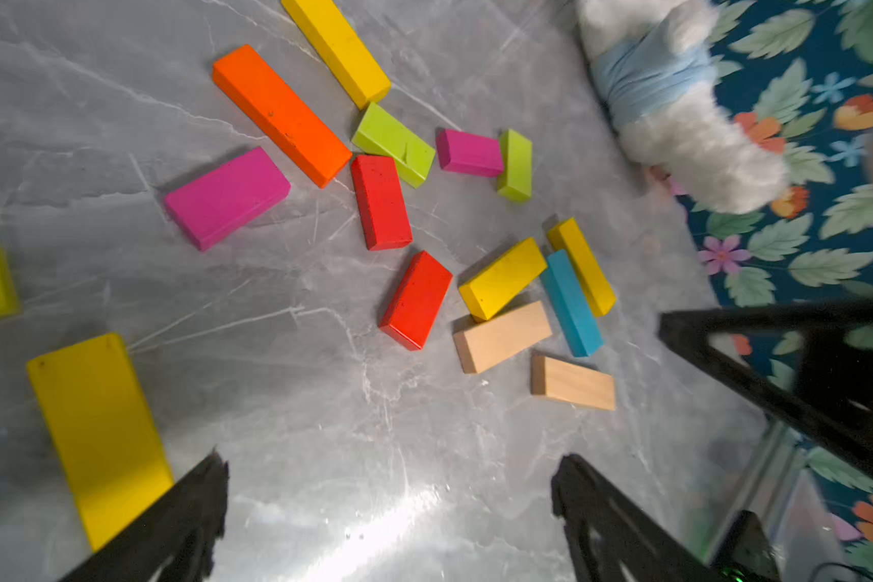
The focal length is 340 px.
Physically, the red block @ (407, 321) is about 0.061 meters in length.
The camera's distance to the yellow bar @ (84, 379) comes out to 0.141 meters.
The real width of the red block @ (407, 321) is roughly 0.033 meters.
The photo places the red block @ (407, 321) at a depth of 0.221 meters.
